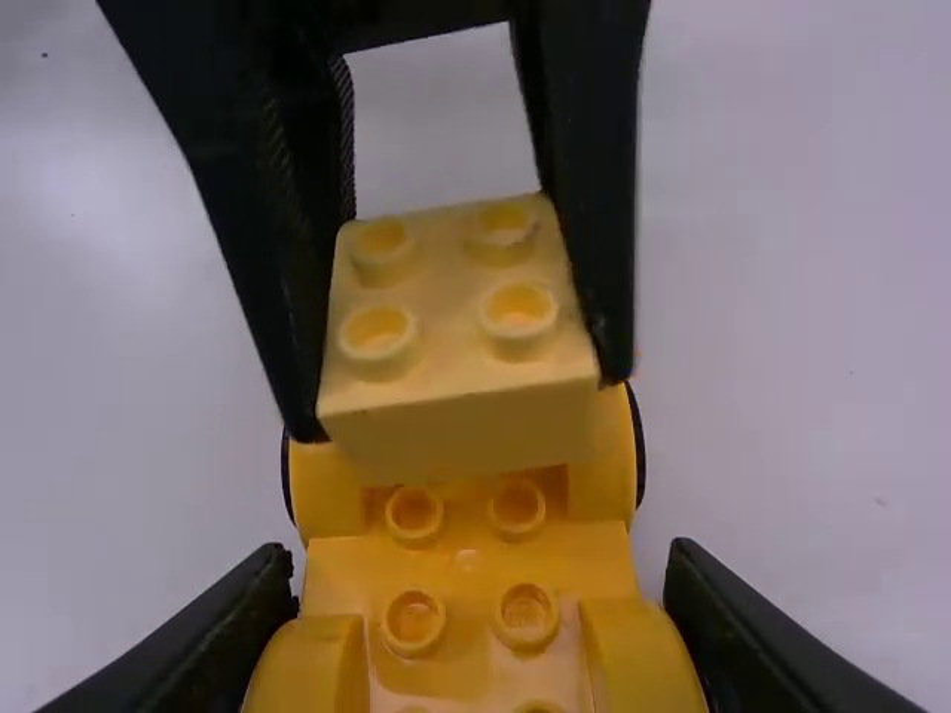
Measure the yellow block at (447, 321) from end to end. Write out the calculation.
Physical size ≈ 3.7 cm
Opposite edges: (431, 211), (469, 474)
Size in pixels = sqrt((469 - 431)^2 + (474 - 211)^2) = 266 px
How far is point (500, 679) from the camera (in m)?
0.076
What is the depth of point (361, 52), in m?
0.245
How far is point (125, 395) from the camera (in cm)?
13.9
